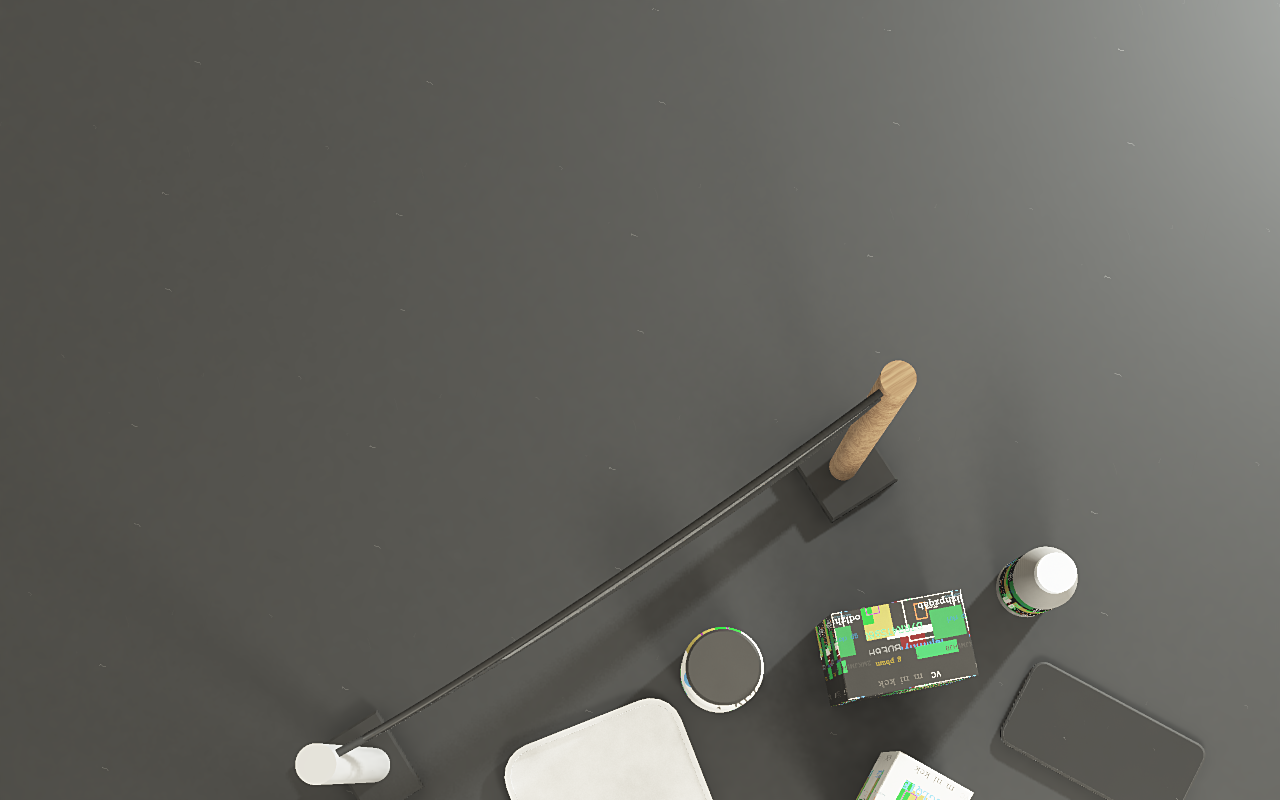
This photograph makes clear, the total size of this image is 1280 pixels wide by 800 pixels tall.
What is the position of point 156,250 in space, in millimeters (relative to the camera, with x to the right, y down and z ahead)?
(-407, -126, 1842)

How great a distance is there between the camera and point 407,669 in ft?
5.846

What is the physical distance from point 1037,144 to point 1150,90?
0.355 feet

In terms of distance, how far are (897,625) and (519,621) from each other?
1.095 feet

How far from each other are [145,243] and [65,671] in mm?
362

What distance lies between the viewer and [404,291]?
183.5cm

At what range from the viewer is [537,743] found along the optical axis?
1762 mm

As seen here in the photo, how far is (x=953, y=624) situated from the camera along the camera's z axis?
1.623 meters

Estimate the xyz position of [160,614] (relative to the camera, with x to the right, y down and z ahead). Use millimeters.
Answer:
(-393, 176, 1791)

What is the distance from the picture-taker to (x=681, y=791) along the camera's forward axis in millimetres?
1761

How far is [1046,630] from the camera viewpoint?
1.784 m

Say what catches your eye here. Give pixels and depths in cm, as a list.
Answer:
- bottle (1037, 582): 165.8 cm
- jar (721, 669): 166.2 cm

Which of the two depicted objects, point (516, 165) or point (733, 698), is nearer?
point (733, 698)

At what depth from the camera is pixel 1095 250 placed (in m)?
1.837

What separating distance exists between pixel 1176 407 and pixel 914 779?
0.409 metres

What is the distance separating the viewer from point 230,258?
1.840m
